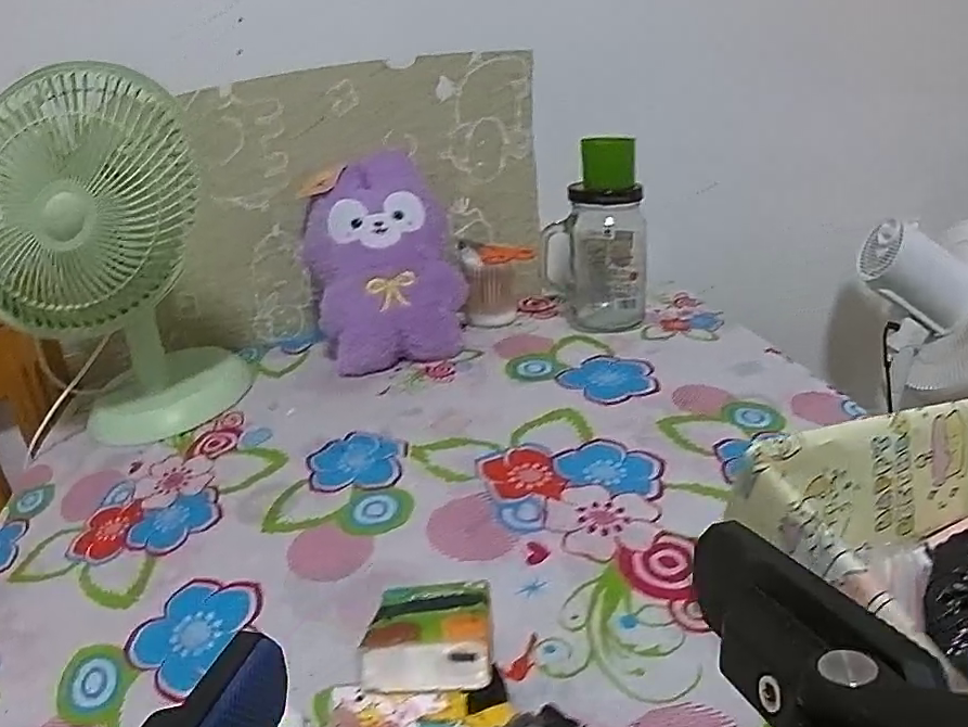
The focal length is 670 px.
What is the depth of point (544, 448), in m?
0.465
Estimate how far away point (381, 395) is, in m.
0.551
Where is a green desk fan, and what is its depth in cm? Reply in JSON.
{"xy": [73, 182], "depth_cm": 35.3}
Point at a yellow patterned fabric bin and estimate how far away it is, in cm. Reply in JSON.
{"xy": [940, 451], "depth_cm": 29.9}
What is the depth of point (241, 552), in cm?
37.9
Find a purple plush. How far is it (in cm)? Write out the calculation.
Position in the image: (379, 231)
Edges: (315, 277), (447, 247)
Apparent size = √((447 - 315)² + (277 - 247)²) = 135 px
True size ≈ 12.6 cm
Distance from the camera = focal length · true size / apparent size = 670 · 12.6 / 135 = 62.5 cm
